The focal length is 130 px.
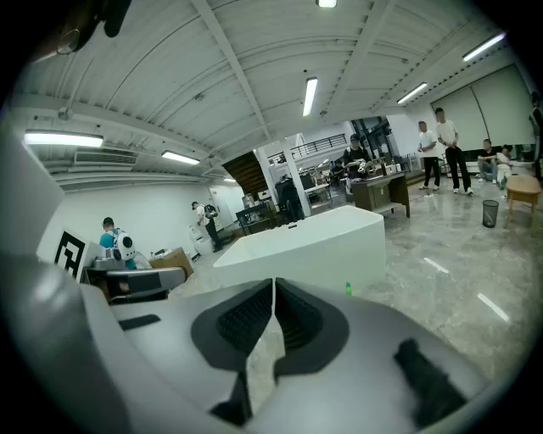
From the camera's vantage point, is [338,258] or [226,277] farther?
[226,277]

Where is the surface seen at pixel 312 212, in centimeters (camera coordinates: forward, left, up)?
(396.3, -122.7, 15.3)

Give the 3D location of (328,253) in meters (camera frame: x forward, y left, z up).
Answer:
(0.867, -0.395, -0.259)

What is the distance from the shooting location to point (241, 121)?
101.26 inches

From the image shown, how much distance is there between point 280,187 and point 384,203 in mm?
2981

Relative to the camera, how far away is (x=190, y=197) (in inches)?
163.44

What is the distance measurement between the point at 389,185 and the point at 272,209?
3159mm

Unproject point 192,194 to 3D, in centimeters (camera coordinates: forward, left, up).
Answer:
(424.5, 301.7, 83.8)

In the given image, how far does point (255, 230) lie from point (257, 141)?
2962mm

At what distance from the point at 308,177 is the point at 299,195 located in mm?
780

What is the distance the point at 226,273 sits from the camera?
1016mm

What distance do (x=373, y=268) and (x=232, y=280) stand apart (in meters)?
1.19

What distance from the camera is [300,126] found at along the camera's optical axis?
3639 millimetres

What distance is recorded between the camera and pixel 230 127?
2.65 m

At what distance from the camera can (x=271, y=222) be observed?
13.263 ft

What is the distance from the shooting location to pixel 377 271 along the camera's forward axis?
0.86 metres

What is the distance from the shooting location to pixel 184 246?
10.884ft

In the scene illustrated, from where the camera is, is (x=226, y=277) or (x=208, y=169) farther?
(x=208, y=169)

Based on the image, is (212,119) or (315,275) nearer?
(315,275)

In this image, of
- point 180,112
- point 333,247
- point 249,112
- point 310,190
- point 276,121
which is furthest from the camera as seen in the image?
point 310,190

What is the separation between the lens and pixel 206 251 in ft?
11.94

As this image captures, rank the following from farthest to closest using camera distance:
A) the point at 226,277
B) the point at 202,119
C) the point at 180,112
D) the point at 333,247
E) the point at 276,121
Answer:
the point at 276,121 > the point at 202,119 > the point at 180,112 > the point at 226,277 > the point at 333,247

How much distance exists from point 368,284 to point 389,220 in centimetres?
149.5
